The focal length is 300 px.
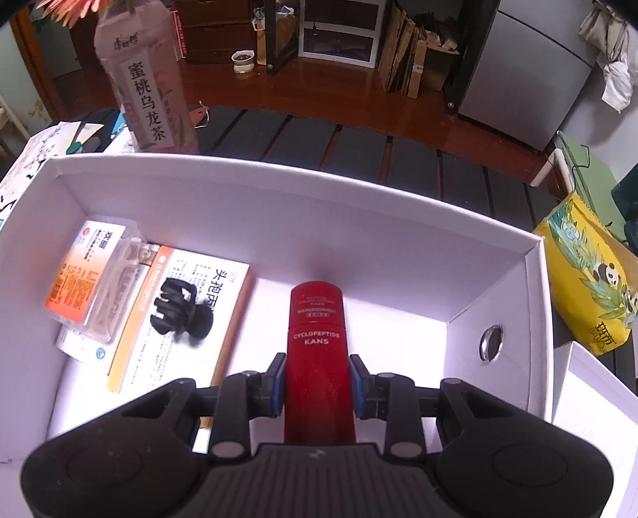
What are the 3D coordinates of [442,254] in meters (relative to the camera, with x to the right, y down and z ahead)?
(0.060, -0.003, 0.138)

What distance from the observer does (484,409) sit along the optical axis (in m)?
0.069

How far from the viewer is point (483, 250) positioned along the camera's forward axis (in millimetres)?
127

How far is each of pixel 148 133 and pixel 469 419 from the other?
0.283 meters

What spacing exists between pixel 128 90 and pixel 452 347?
11.94 inches

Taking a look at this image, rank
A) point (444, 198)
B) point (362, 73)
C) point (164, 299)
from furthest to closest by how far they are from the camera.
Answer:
point (362, 73) → point (444, 198) → point (164, 299)

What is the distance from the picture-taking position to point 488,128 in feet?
4.112

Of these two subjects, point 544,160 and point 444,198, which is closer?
point 444,198

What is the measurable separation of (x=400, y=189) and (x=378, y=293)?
134 millimetres

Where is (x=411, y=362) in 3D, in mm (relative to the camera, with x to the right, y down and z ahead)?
(61, 67, 185)

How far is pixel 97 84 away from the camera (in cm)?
145.2

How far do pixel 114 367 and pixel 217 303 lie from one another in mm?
83

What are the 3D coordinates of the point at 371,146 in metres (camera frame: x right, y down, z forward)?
(0.056, -0.122, 0.310)

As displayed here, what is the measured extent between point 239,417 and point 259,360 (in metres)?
0.118

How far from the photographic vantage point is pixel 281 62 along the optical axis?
1.379 metres

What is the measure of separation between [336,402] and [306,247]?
83 mm

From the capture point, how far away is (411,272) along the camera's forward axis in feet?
0.516

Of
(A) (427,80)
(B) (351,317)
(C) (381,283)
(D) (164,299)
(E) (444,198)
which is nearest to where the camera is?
(D) (164,299)

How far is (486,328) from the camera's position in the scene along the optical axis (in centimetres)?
14.2

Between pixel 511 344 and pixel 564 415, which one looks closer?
pixel 511 344

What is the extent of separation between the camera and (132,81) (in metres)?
0.170

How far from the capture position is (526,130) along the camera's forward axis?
1115mm

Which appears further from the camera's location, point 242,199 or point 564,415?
point 564,415
